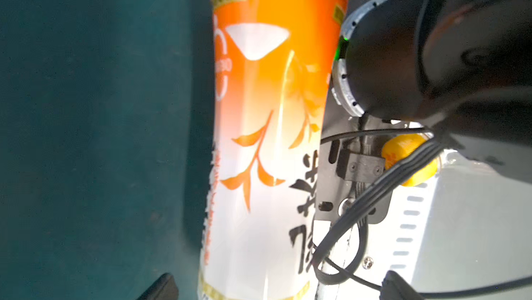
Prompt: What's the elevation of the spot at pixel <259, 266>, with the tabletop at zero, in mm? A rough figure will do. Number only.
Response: 54

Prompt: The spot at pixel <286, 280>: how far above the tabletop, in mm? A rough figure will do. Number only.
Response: 55

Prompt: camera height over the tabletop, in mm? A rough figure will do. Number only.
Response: 143

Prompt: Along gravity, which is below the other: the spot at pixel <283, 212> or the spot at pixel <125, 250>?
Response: spot at pixel <125, 250>

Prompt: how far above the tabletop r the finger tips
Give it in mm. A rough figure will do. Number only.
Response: 62

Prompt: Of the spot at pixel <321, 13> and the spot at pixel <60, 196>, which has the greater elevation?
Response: spot at pixel <321, 13>

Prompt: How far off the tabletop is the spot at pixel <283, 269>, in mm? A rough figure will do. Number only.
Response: 55

